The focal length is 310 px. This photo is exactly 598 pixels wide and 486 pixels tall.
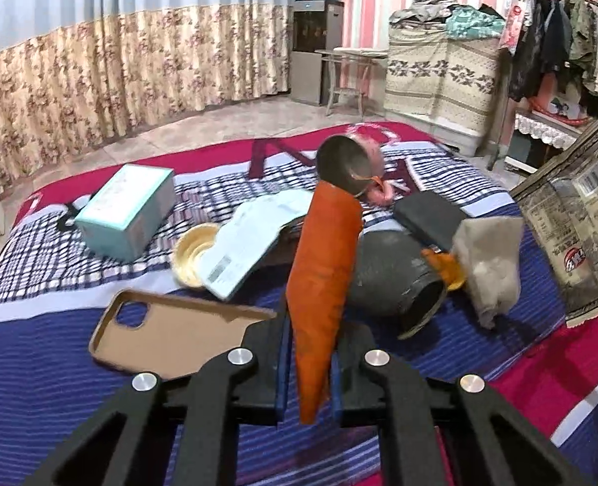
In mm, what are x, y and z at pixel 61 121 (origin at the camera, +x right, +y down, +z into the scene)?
(-1631, -787, 1536)

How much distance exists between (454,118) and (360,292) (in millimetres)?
2009

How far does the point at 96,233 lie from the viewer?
0.261m

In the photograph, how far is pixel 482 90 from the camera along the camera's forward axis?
1.528m

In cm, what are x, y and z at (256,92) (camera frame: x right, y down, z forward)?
(-40.6, -140.6, 265.3)

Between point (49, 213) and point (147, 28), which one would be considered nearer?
point (49, 213)

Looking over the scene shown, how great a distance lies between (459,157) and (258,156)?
1.138 feet

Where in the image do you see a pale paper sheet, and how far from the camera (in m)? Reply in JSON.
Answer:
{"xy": [253, 249], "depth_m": 0.251}

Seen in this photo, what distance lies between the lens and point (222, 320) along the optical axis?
238mm

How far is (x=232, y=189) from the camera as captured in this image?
0.368 meters

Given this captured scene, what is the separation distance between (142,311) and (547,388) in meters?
0.342

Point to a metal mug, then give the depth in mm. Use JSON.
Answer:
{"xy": [345, 166], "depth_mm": 356}

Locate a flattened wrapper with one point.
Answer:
(588, 225)

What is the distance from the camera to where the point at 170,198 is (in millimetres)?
331

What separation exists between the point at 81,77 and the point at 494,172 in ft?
9.251

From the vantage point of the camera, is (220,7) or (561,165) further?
(220,7)

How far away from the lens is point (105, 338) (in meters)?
0.210

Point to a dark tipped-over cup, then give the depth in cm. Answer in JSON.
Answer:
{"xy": [398, 284], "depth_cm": 20.3}

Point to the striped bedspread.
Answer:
(57, 365)

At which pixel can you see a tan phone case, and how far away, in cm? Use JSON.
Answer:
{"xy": [167, 335], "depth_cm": 22.3}

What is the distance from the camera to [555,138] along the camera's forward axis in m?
1.378

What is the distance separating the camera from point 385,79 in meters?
2.159
